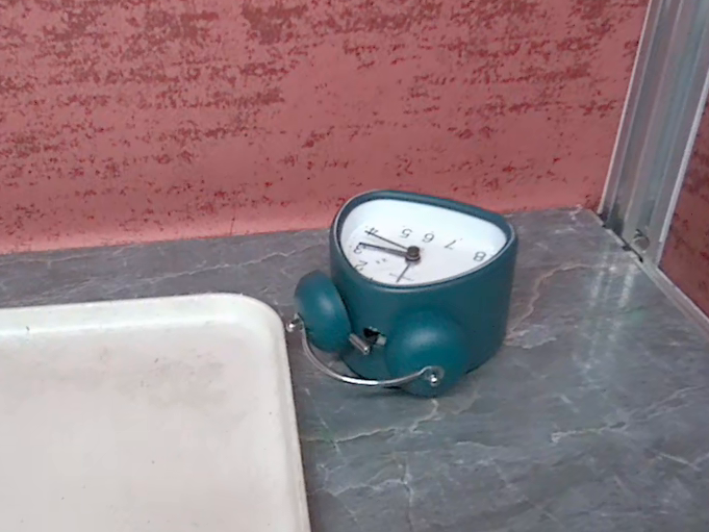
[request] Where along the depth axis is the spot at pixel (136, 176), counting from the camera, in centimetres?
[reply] roughly 45.5 centimetres
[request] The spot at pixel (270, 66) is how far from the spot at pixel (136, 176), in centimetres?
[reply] roughly 10.8 centimetres
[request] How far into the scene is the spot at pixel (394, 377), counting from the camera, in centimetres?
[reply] roughly 30.1 centimetres
